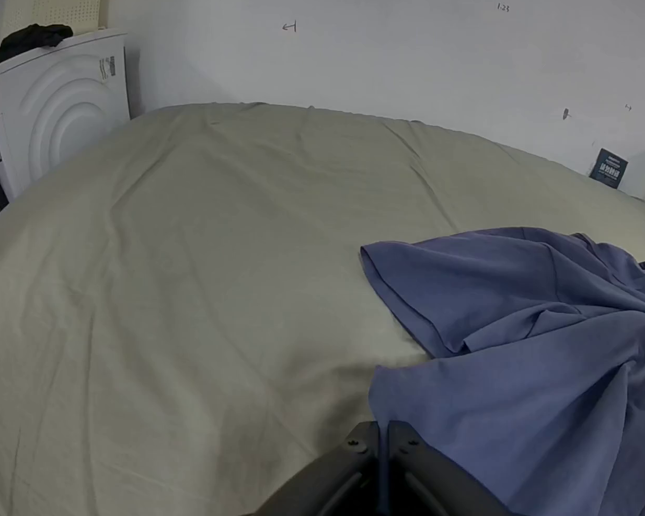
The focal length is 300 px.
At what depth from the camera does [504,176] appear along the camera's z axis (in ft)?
1.74

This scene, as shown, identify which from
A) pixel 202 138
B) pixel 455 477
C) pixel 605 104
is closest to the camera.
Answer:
pixel 455 477

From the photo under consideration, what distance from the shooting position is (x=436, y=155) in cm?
56.1

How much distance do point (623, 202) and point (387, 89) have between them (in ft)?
2.86

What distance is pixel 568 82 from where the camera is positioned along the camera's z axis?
26.60 inches

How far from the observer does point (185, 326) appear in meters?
0.22

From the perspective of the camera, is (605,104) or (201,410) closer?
(201,410)

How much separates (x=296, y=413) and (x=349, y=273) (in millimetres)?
136

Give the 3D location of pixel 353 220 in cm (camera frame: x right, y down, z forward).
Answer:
(3.4, -4.2, 33.4)

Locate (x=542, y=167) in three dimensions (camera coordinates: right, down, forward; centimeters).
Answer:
(62.1, -29.3, 68.3)

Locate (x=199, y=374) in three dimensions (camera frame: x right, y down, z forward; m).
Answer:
(-0.088, 0.076, 0.186)

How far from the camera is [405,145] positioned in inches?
23.25

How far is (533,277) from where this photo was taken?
23.2cm

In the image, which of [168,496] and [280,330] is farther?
[280,330]

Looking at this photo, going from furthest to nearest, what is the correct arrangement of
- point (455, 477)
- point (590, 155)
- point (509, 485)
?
point (590, 155)
point (509, 485)
point (455, 477)

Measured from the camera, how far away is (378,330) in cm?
21.8

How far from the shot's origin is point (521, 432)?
0.432 feet

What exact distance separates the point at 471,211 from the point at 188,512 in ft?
1.46

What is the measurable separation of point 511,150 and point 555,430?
896 mm

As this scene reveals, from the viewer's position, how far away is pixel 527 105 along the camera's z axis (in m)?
0.78

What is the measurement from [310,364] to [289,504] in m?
0.14

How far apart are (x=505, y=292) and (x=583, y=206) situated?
0.51 m

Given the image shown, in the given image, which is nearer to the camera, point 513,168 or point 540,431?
point 540,431
